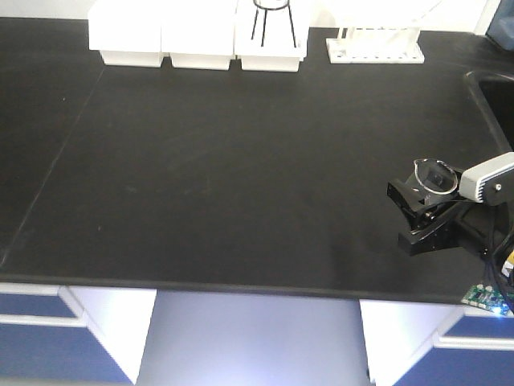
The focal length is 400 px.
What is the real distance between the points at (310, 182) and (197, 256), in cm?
23.6
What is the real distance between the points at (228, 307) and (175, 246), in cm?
80.8
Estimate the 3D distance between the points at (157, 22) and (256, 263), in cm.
58.7
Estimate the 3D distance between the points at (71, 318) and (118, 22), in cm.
68.9
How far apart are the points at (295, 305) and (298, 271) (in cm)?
83.7
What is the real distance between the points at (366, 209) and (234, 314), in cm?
81.9
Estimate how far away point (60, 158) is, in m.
0.737
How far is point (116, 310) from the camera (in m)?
0.914
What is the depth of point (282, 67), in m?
0.897
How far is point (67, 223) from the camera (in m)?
0.639
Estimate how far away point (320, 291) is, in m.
0.559
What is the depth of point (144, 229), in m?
0.626
